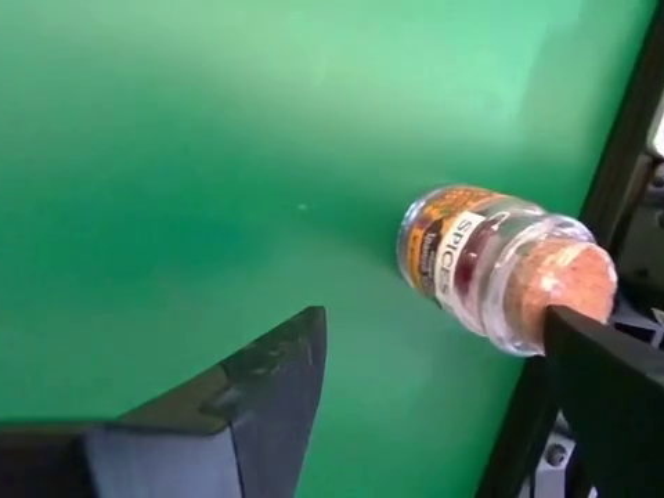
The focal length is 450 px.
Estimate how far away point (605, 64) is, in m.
0.17
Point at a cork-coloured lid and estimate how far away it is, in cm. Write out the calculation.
Position in the image: (567, 284)
Endpoints: (504, 310), (612, 264)
Apparent span = sqrt((612 - 504)**2 + (310 - 264)**2) = 117 px
True span ~ 2.9 cm
Distance = focal length * true span / apparent span = 450 * 2.9 / 117 = 11.2 cm
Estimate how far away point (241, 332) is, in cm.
13.8
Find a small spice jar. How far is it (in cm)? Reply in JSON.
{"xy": [490, 262], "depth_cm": 11.2}
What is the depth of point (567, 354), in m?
0.10
